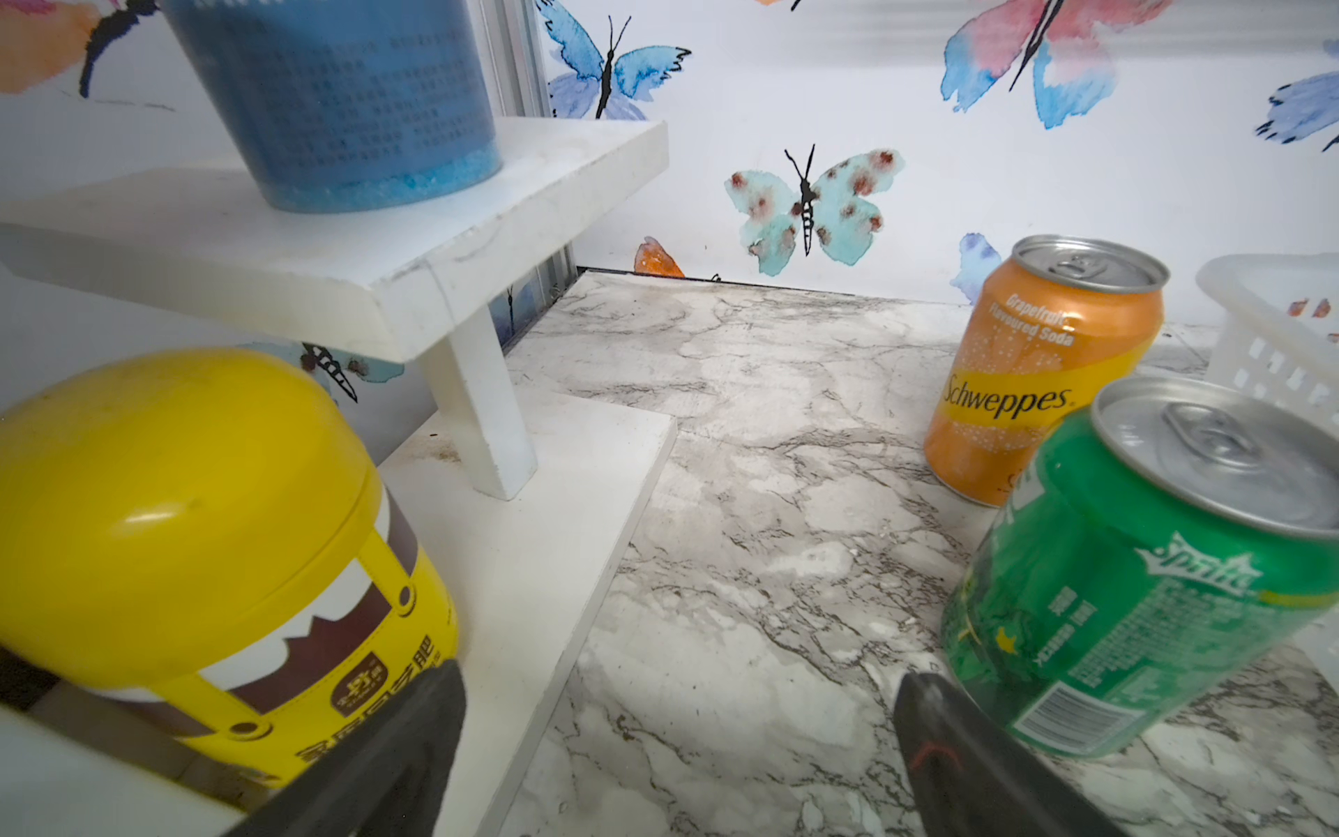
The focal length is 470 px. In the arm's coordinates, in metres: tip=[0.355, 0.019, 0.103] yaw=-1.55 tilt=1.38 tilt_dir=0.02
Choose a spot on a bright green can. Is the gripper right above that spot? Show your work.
Bright green can: at (1155, 562)
Going straight down, the gripper lands at: (681, 835)
Gap right in the image ≈ 0.112 m
Gap up in the image ≈ 0.024 m
Image right, in the arm's axes = (cos(yaw), sin(yaw)) = (cos(-1.55), sin(-1.55)) = (0.021, -1.000)
Image up, in the arm's axes = (-sin(yaw), cos(yaw)) = (1.000, 0.021)
Move = gap right × image right + gap up × image up = 0.112 × (0.021, -1.000) + 0.024 × (1.000, 0.021) = (0.026, -0.111) m
Goal = tip + move = (0.355, 0.019) + (0.026, -0.111) = (0.381, -0.092) m
Length of the move = √(0.026² + (-0.111)²) = 0.114 m
Lined up (within 0.02 m)? 0.114 ≥ 0.02, so no
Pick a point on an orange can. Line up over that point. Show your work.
Orange can: at (1067, 318)
Going straight down, the gripper lands at: (681, 835)
Gap right in the image ≈ 0.153 m
Gap up in the image ≈ 0.124 m
Image right, in the arm's axes = (cos(yaw), sin(yaw)) = (cos(-1.55), sin(-1.55)) = (0.021, -1.000)
Image up, in the arm's axes = (-sin(yaw), cos(yaw)) = (1.000, 0.021)
Move = gap right × image right + gap up × image up = 0.153 × (0.021, -1.000) + 0.124 × (1.000, 0.021) = (0.127, -0.150) m
Goal = tip + move = (0.355, 0.019) + (0.127, -0.150) = (0.482, -0.131) m
Length of the move = √(0.127² + (-0.150)²) = 0.197 m
Already lined up (within 0.02 m)? 0.197 ≥ 0.02, so no
